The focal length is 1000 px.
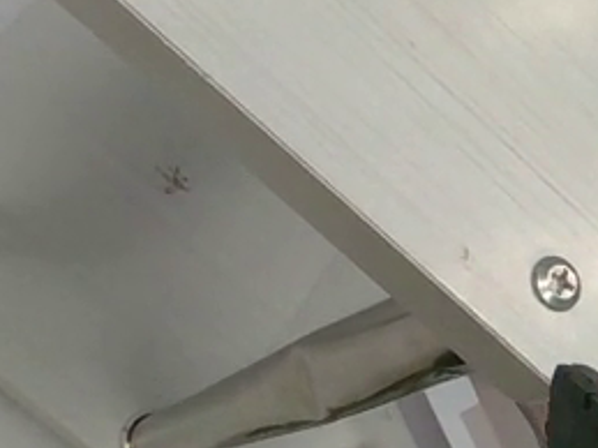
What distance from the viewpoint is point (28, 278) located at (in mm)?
453

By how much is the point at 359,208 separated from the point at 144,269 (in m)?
0.297

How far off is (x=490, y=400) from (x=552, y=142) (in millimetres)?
366

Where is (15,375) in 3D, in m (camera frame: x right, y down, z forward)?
(-0.125, 0.067, 0.437)

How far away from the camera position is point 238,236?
0.506 metres

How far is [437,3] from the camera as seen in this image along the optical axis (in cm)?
22.0

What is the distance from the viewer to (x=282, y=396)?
316 millimetres

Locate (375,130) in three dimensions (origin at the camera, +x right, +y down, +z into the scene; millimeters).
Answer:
(15, -19, 203)

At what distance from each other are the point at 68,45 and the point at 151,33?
1.066ft

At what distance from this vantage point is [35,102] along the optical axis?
481 mm

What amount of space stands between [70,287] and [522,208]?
0.293 meters

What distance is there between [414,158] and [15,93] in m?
0.319

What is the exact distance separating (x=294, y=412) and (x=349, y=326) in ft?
0.176

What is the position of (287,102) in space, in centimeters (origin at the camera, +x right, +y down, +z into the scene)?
(-0.2, -2.3, 19.5)

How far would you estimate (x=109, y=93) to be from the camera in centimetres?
49.9

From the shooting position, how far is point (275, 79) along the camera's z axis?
0.196m

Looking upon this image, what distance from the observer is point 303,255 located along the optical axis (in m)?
0.521

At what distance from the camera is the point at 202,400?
372 mm
